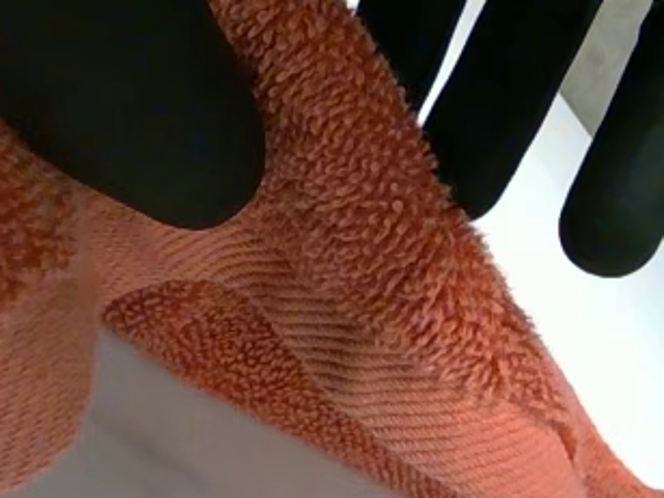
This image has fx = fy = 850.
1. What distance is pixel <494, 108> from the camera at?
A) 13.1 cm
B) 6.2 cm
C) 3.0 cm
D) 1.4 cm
A
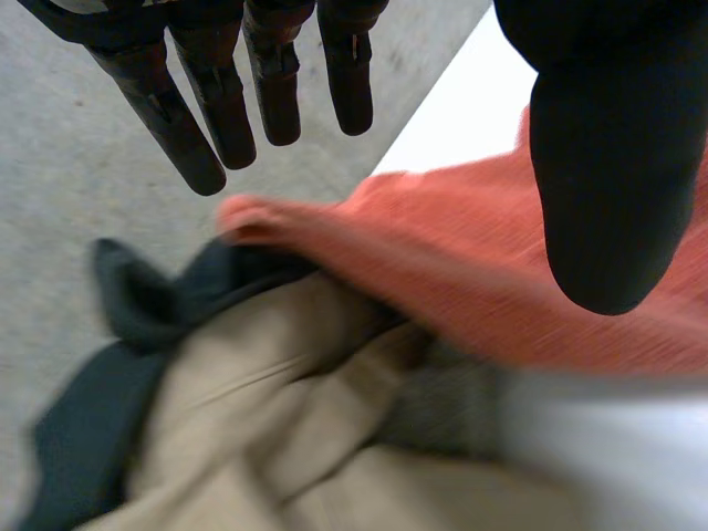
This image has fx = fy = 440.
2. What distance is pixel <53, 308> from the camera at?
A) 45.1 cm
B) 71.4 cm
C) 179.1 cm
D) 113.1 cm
A
